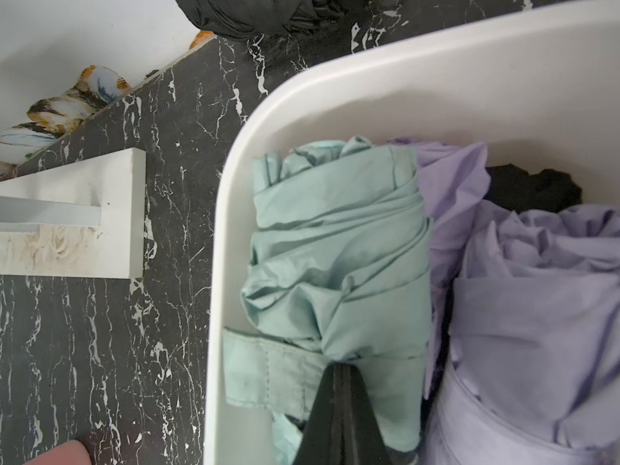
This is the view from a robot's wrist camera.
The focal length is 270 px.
If the fabric near (453, 179) were picked up and set down at the white oblong plastic storage box near (615, 59), it would have traveled across the image to the right.
Along the camera's depth axis, the white oblong plastic storage box near (615, 59) relative to the fabric near (453, 179) is closer.
In this shot, the vertical image direction of the white oblong plastic storage box near (615, 59) with respect to the fabric near (453, 179) is up.
